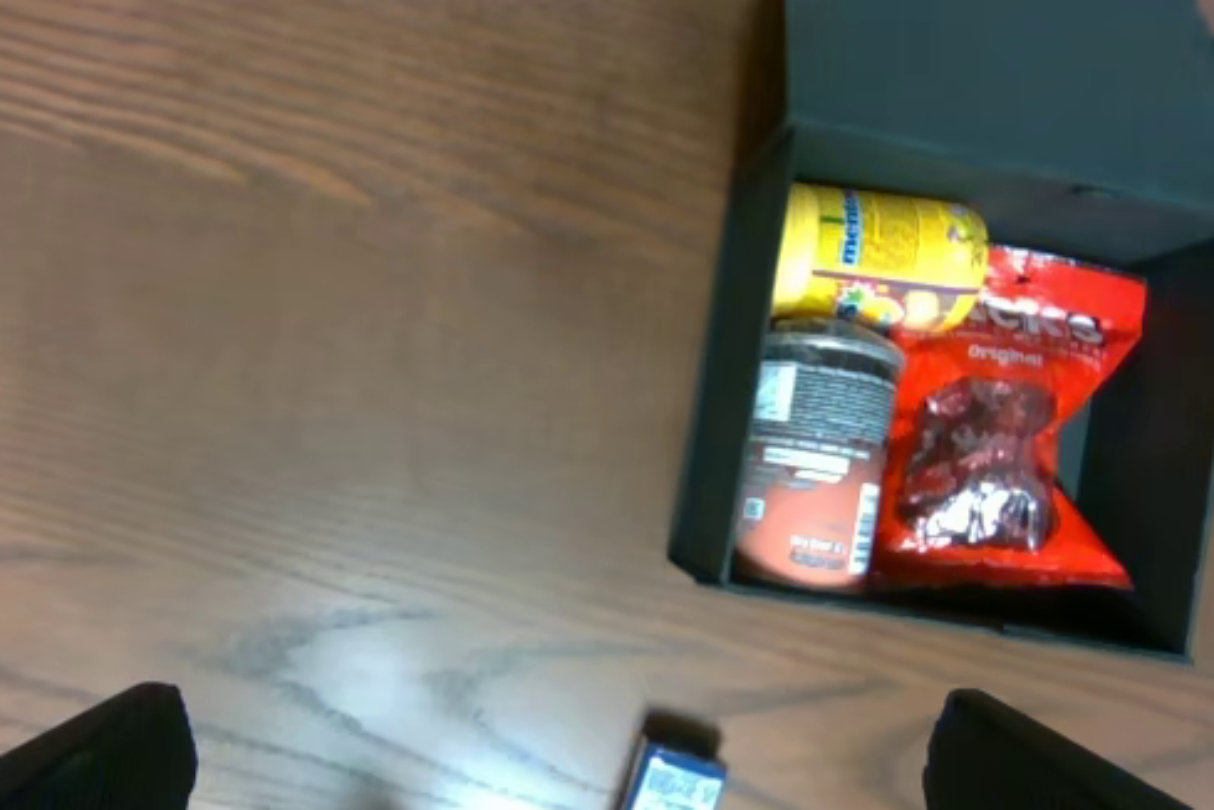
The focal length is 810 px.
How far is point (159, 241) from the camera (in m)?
0.368
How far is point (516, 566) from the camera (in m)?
0.378
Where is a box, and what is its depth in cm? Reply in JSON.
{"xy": [1039, 110], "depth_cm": 31.4}
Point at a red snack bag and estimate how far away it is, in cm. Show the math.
Position in the image: (979, 523)
Endpoints: (1001, 582), (1021, 251)
Apparent size = √((1021 - 1001)² + (582 - 251)²) = 332 px
True size ≈ 15.0 cm
Depth = focal length × true size / apparent size = 810 × 15.0 / 332 = 36.6 cm
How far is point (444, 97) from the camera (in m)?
0.375
